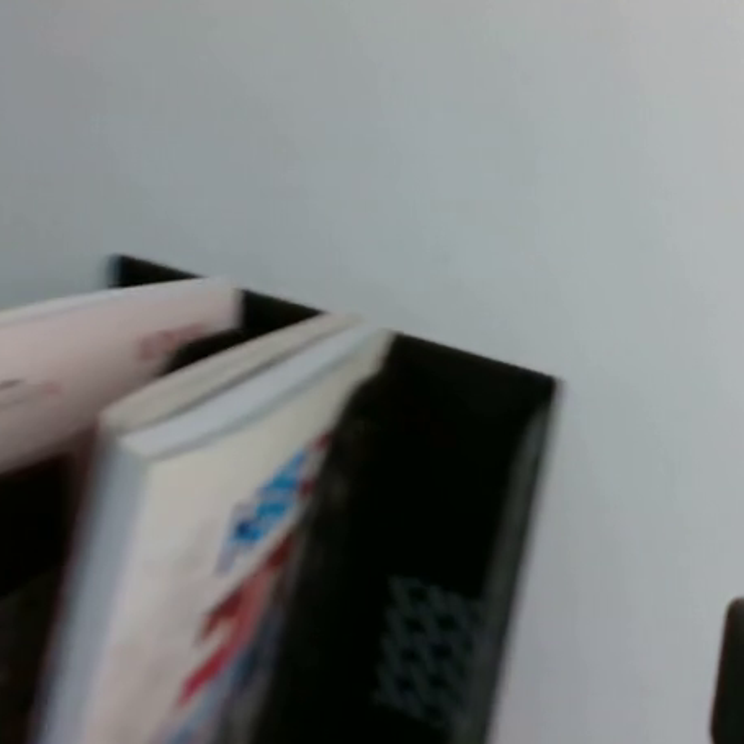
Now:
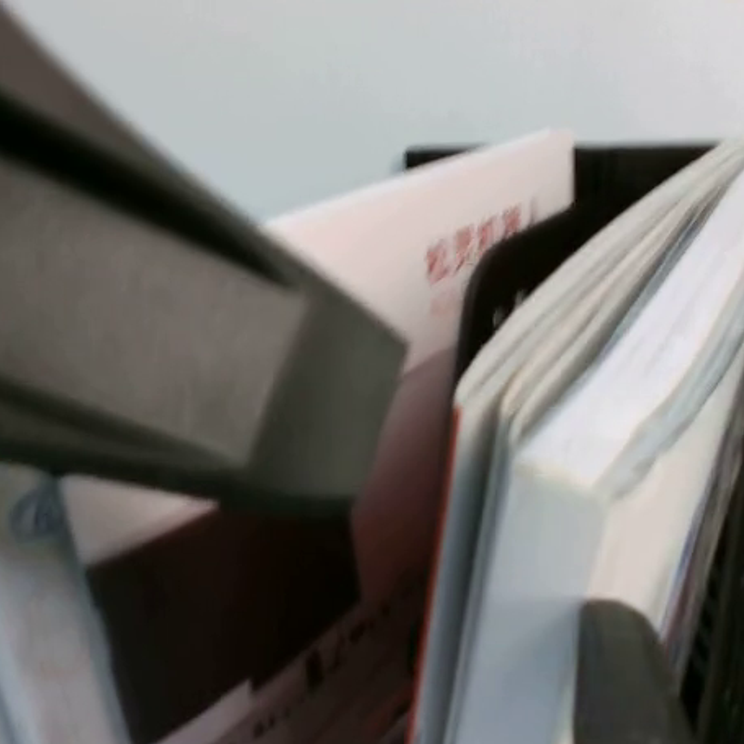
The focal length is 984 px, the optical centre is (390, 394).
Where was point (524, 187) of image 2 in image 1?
[202, 312]
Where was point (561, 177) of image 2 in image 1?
[227, 310]
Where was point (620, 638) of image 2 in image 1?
on the gripper
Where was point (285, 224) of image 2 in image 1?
[55, 314]
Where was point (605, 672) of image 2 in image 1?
on the gripper
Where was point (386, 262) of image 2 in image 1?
[110, 346]
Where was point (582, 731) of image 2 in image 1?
on the gripper
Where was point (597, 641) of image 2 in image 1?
on the gripper
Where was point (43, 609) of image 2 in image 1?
out of view
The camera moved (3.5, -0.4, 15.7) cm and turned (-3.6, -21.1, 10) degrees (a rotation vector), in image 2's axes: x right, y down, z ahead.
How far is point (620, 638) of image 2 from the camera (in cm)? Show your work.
In image 1: it moves with the camera, so can't triangulate
Depth ~ 10.0 cm
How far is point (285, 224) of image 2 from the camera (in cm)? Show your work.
In image 1: (55, 314)
Lens distortion: small
With the camera's turn undone = (55, 314) rotated by (3.6, 21.1, -10) degrees = (414, 283)
Disparity in x = 414 - 285 = 129 px
Pixels from centre = 414 - 390 = 24 px
Depth = (focal length * move right - pixels from centre * move ahead) / disparity = (984 * 3.5 - 24 * 15.7) / 129 = (3444 - 376.8) / 129 = 3067.2 / 129 = 23.8 cm
